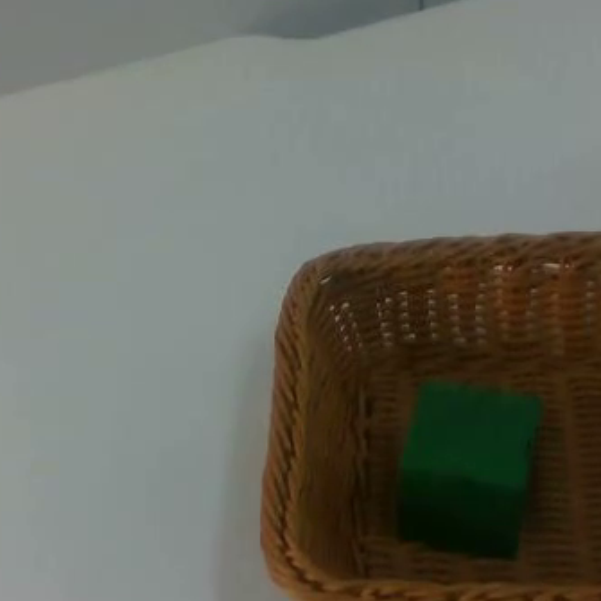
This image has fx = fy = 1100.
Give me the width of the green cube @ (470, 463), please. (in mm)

I'd say 50 millimetres.

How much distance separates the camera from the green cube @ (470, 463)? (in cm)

Roughly 42.0 centimetres from the viewpoint.

